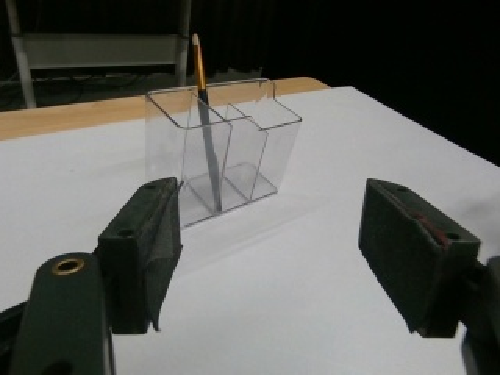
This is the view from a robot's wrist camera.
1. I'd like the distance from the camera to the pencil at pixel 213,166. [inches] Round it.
about 11in
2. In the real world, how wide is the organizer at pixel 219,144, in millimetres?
about 134mm
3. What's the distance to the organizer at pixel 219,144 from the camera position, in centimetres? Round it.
about 26cm
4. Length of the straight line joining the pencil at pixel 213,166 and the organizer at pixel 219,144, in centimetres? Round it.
about 2cm
